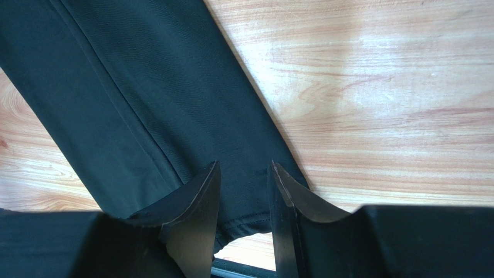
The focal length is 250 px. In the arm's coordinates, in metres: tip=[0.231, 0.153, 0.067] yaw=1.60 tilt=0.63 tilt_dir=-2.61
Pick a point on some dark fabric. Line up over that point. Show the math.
Dark fabric: pixel (120, 66)
Where the gripper would land: (265, 138)
Error right in the picture ≈ -0.130 m
Error up in the picture ≈ 0.054 m
Picture right, in the arm's axes = (cos(yaw), sin(yaw)) = (cos(1.60), sin(1.60)) = (-0.029, 1.000)
Picture up, in the arm's axes = (-sin(yaw), cos(yaw)) = (-1.000, -0.029)
Move = error right × picture right + error up × picture up = -0.130 × (-0.029, 1.000) + 0.054 × (-1.000, -0.029) = (-0.050, -0.132) m
Goal = tip + move = (0.231, 0.153) + (-0.050, -0.132) = (0.181, 0.021) m
Distance to move = √((-0.050)² + (-0.132)²) = 0.141 m
Lined up already (within 0.02 m)? 0.141 ≥ 0.02, so no
